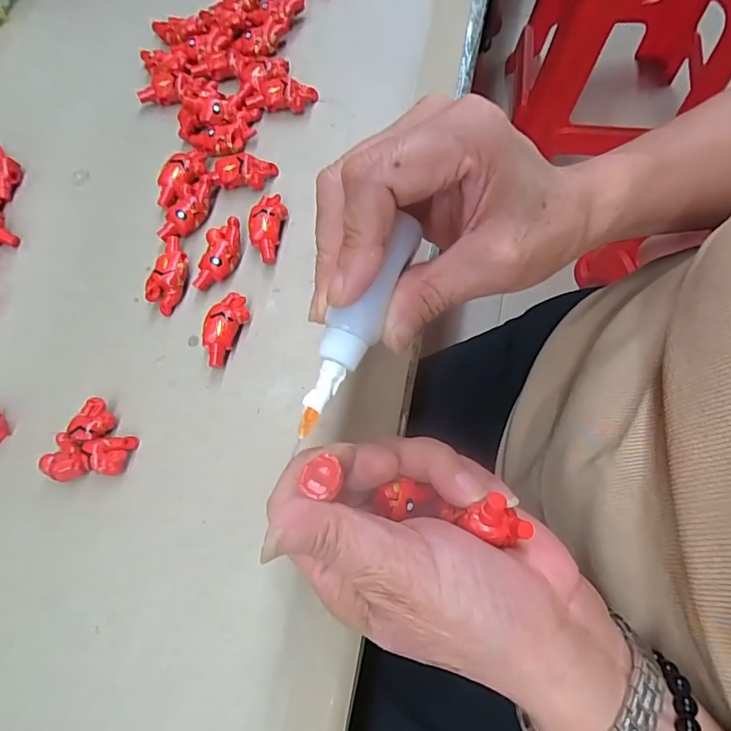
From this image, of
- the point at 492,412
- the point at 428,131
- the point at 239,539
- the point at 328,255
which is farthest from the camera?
the point at 492,412

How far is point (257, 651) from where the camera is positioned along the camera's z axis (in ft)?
0.713

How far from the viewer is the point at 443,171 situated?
161 mm

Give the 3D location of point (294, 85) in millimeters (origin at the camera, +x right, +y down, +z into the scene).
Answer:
(-43, -169, 296)

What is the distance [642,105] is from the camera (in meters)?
1.216

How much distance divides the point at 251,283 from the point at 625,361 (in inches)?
8.30

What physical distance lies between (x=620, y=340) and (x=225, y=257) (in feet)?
0.744

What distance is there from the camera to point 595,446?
0.844 ft

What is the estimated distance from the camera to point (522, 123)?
1.015 metres

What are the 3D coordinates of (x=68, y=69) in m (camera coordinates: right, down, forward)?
(-0.223, -0.222, 0.370)

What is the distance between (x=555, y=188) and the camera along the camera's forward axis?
188 mm

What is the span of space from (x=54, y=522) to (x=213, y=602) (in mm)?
87

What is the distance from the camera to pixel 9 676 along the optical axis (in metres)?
0.214

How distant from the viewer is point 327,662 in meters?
0.218

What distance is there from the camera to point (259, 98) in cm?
30.0

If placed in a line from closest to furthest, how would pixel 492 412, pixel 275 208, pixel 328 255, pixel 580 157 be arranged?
pixel 328 255
pixel 275 208
pixel 492 412
pixel 580 157

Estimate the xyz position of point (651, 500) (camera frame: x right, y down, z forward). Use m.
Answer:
(0.132, 0.062, 0.227)

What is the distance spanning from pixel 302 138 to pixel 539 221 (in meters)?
0.180

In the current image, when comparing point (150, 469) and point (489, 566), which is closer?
point (489, 566)

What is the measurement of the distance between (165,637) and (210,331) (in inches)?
5.61

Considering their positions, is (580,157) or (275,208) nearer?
(275,208)

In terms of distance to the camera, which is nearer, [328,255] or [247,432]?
[328,255]

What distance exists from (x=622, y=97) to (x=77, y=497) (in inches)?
56.86
